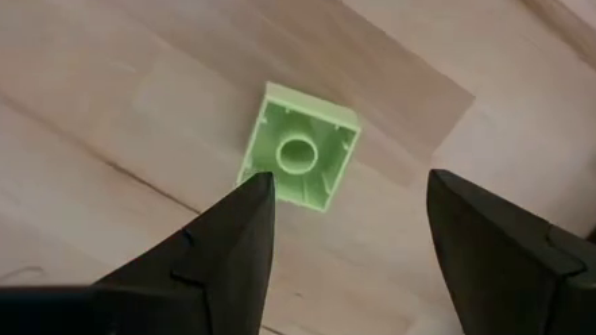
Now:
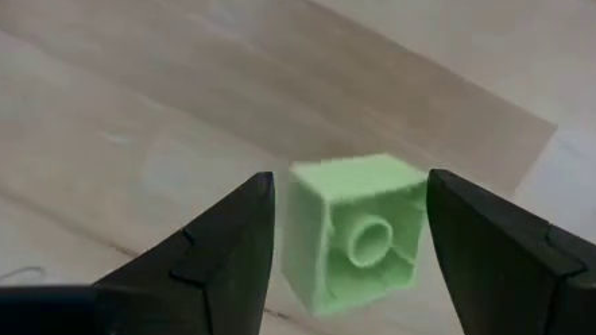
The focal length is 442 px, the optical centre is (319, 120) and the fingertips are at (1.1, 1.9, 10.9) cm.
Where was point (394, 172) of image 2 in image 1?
[342, 113]
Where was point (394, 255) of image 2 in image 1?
[320, 180]
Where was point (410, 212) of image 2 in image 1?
[341, 151]
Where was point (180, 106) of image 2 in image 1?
[173, 41]
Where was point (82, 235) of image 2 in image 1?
[77, 148]
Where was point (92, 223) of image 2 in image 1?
[87, 138]
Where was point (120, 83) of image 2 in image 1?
[126, 17]
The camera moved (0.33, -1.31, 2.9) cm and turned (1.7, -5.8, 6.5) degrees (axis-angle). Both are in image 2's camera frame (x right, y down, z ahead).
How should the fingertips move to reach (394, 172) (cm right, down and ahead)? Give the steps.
Match in image 1: (342, 113)
Lens distortion: small
With the camera's turn undone = (342, 113) rotated by (-1.7, 5.8, -6.5) degrees = (387, 121)
Disparity in y = 121 − 172 = -51 px
Pixels from centre = 121 − 120 = 1 px
Depth = (focal length × move down − pixels from centre × move ahead) / disparity = (442 × (-1.31) − 1 × 2.9) / (-51) = (-579.02 − 2.9) / (-51) = -581.92 / (-51) = 11.4 cm
Right of the camera = (x − centre x) × depth / focal length = (394 − 319) × 11.4 / 442 = 1.9 cm
Down from the camera = (y − centre y) × depth / focal length = (172 − 120) × 11.4 / 442 = 1.3 cm
From the fingertips = (right, down, depth) − fingertips = (1.9, 1.3, 11.4) − (1.1, 1.9, 10.9) = (0.8, -0.6, 0.5) cm
Between the fingers? maybe
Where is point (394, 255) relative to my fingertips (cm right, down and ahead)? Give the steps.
Match in image 1: (320, 180)
Lens distortion: small
With the camera's turn undone = (320, 180) rotated by (-1.7, 5.8, -6.5) degrees = (373, 191)
Disparity in y = 191 − 255 = -64 px
Pixels from centre = 191 − 120 = 71 px
Depth = (focal length × move down − pixels from centre × move ahead) / disparity = (442 × (-1.31) − 71 × 2.9) / (-64) = (-579.02 − 205.9) / (-64) = -784.92 / (-64) = 12.3 cm
Right of the camera = (x − centre x) × depth / focal length = (394 − 319) × 12.3 / 442 = 2.1 cm
Down from the camera = (y − centre y) × depth / focal length = (255 − 120) × 12.3 / 442 = 3.8 cm
From the fingertips = (right, down, depth) − fingertips = (2.1, 3.8, 12.3) − (1.1, 1.9, 10.9) = (1.0, 1.9, 1.4) cm
Between the fingers? no
